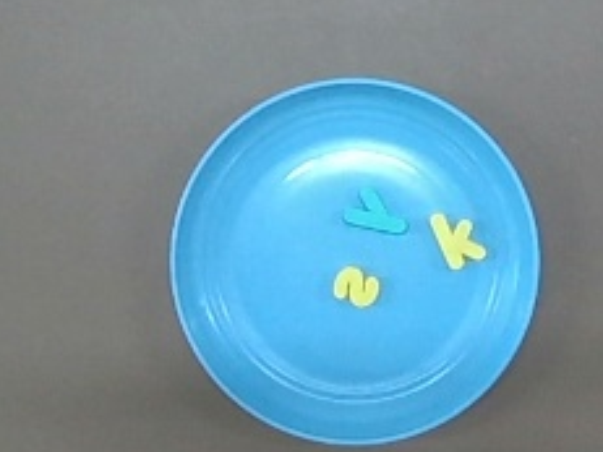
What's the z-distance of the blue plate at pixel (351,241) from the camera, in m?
0.557 metres.
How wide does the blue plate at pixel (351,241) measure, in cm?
19.7 centimetres.
